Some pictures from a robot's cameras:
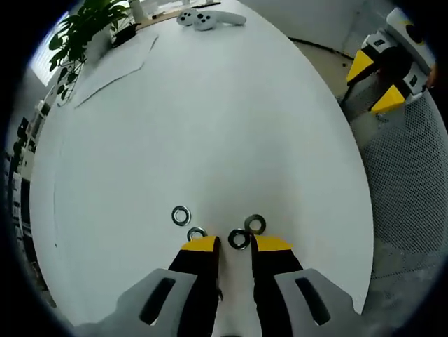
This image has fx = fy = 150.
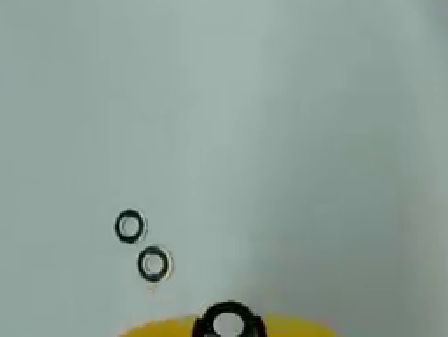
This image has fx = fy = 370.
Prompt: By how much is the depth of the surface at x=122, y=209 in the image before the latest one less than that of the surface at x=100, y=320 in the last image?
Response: 2.2 inches

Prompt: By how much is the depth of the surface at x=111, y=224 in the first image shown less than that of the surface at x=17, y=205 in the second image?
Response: 3.5 inches

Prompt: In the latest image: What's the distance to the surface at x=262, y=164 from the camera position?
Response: 7.6 inches

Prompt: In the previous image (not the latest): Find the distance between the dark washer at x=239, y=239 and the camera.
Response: 4.9 inches

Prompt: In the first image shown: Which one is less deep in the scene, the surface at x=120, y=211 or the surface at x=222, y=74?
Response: the surface at x=120, y=211

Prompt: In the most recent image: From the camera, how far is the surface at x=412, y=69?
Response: 7.5 inches

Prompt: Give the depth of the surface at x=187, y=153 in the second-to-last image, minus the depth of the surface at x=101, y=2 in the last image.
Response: -3.9 inches

